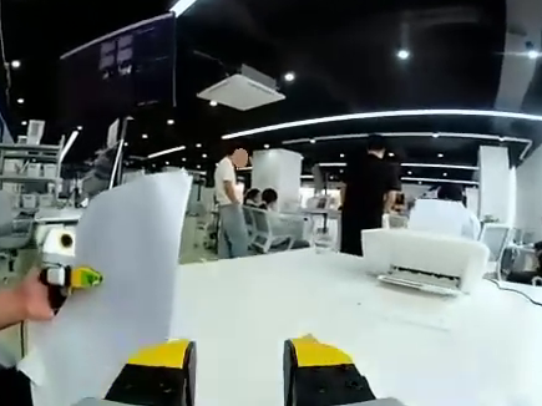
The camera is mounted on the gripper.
**Please tell me the depth of point (228,381) as seen from the camera. Reply in plain English.**
Somewhere near 0.24 m.

**Would you say point (406,166) sits under 14 m away from the camera? Reply YES or NO.**
YES

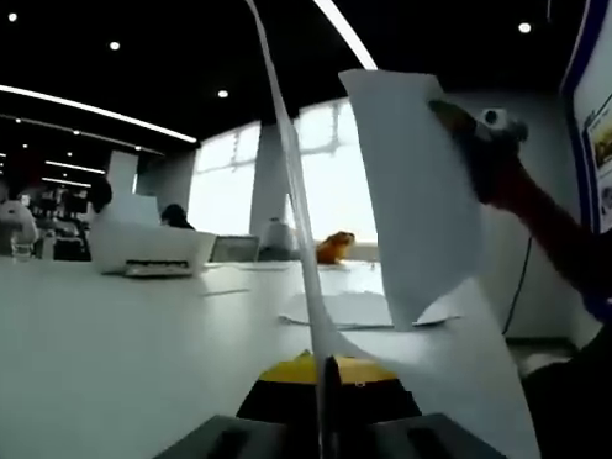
**Please tell me the depth of point (238,144) as seen from the camera. Reply in plain English.**
Somewhere near 3.92 m.

**Would you say point (321,148) sits under 1 m away from the camera? Reply YES or NO.**
NO

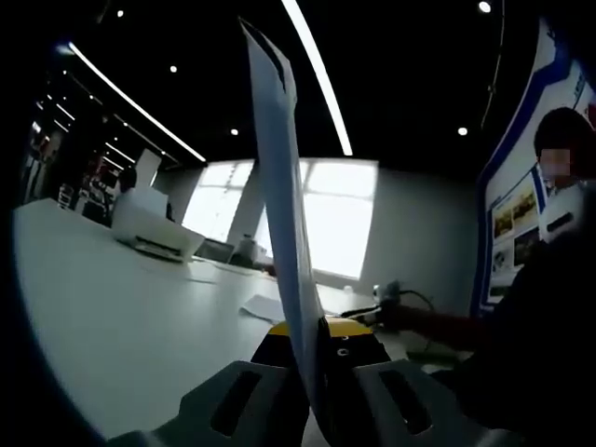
**Please tell me the depth of point (434,174) as seen from the camera. Reply in plain English.**
Somewhere near 2.46 m.

**Would you say point (168,282) sits under 0.18 m away from the camera? Reply YES or NO.**
NO

